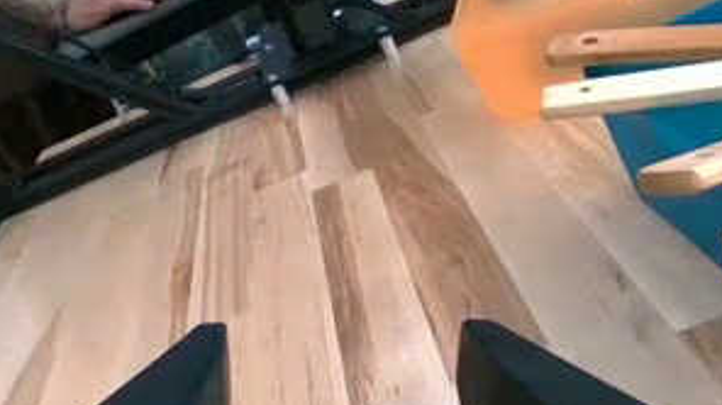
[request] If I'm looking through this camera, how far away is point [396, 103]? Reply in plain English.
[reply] The distance between the lens and point [396, 103] is 0.634 m.
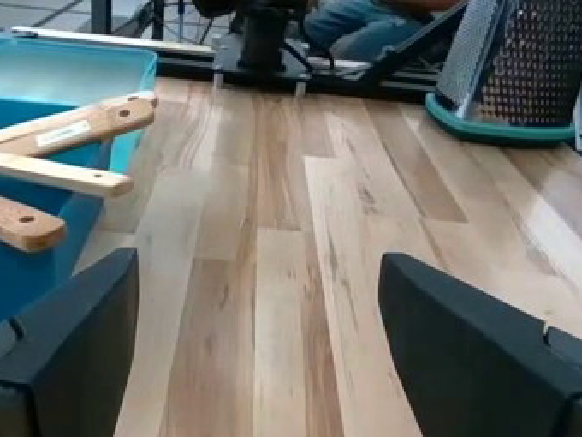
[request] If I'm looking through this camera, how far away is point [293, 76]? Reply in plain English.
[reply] The distance between the lens and point [293, 76] is 0.723 m.
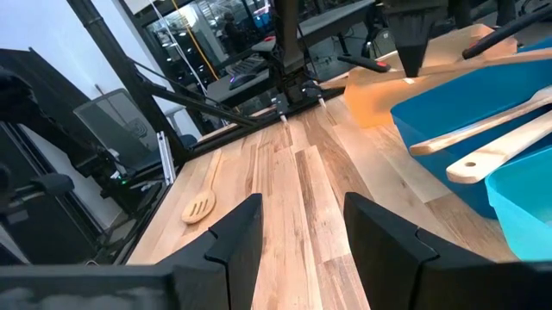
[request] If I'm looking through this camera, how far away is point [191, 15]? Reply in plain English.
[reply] The distance between the lens and point [191, 15] is 3.509 m.
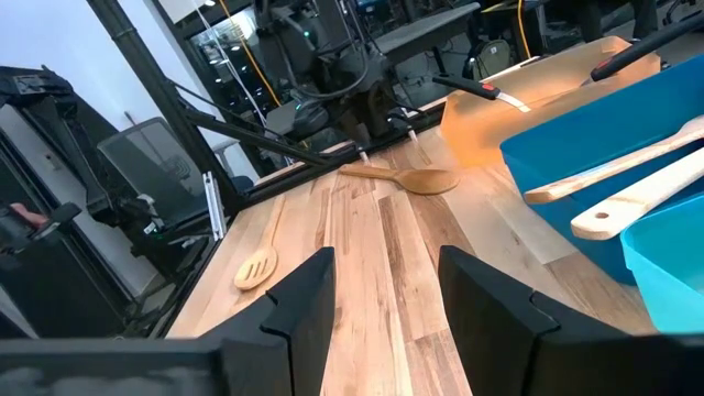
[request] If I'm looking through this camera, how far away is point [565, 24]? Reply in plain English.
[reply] The distance between the lens and point [565, 24] is 2.741 m.
